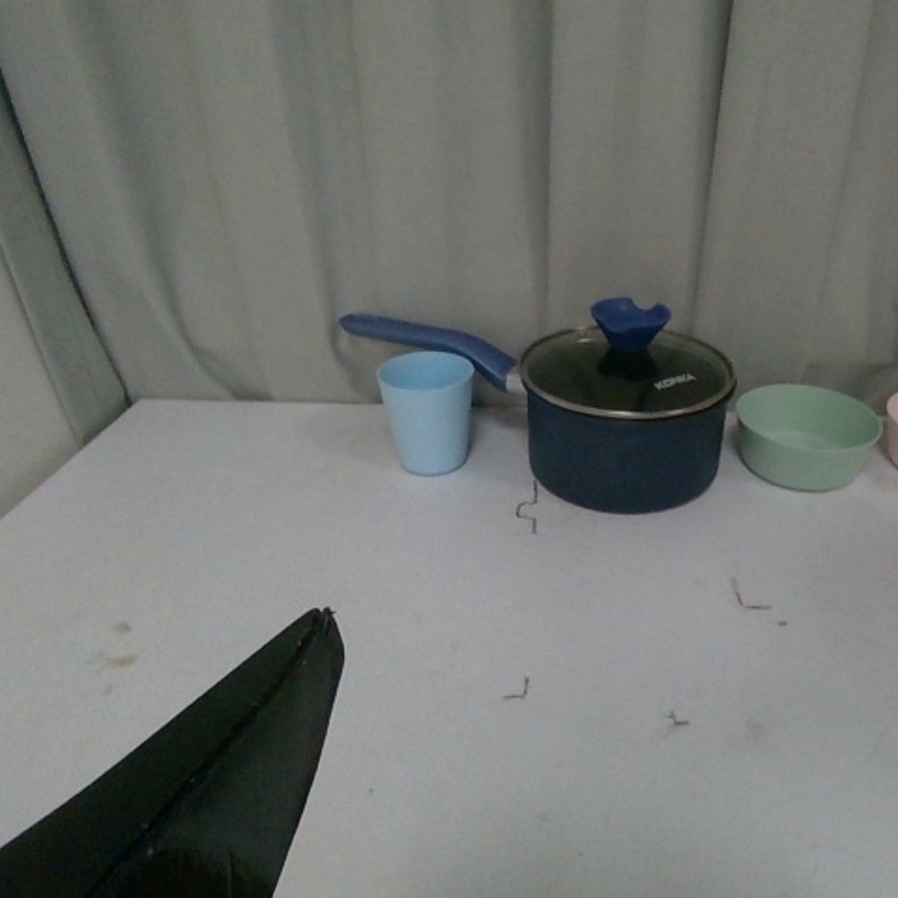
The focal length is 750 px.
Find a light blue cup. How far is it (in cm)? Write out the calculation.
Location: (425, 388)
Endpoints: (425, 352), (425, 474)
Size in the image = 474 − 352 = 122 px
Physical size ≈ 10.2 cm
Distance from the camera = focal length × physical size ÷ size in the image = 750 × 10.2 ÷ 122 = 62.7 cm
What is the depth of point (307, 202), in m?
0.592
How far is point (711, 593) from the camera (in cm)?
50.4
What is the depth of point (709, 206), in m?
0.589
